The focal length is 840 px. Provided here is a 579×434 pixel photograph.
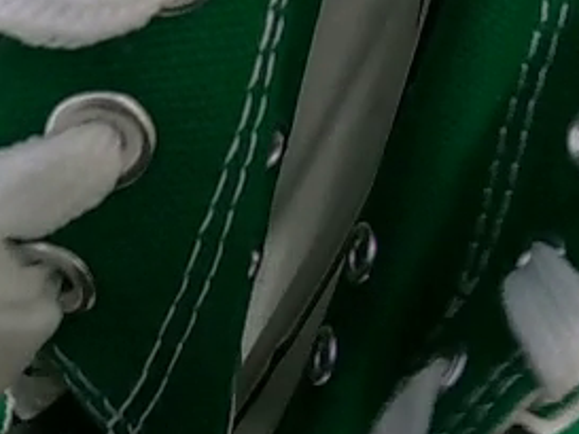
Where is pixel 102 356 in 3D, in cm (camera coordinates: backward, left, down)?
(-9.8, 2.2, 1.7)

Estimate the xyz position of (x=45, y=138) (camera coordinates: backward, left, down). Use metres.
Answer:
(-0.088, 0.026, -0.008)

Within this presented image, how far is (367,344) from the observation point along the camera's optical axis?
0.12 metres

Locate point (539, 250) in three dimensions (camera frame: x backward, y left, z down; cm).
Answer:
(-9.9, -3.0, 0.4)

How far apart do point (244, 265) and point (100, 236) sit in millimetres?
18

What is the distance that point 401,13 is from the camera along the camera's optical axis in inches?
5.26

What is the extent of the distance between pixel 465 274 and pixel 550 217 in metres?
0.01

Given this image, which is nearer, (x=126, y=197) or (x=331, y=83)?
(x=126, y=197)

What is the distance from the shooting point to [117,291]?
0.315ft

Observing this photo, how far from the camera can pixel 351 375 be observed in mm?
122

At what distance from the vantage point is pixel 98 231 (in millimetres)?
94

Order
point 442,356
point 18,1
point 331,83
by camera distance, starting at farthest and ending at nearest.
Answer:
1. point 331,83
2. point 442,356
3. point 18,1

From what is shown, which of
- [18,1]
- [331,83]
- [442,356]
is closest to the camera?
[18,1]

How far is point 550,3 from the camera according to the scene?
0.322 feet

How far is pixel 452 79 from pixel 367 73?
0.03 metres

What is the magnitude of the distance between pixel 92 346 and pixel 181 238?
0.054 feet

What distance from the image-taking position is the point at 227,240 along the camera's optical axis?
0.322ft

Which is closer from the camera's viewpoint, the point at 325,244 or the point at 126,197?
the point at 126,197

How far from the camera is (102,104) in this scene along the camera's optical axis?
0.291 ft

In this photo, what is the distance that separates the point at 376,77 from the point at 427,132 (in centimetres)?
2.8

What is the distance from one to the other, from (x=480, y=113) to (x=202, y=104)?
0.118 feet

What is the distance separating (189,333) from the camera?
10.0cm
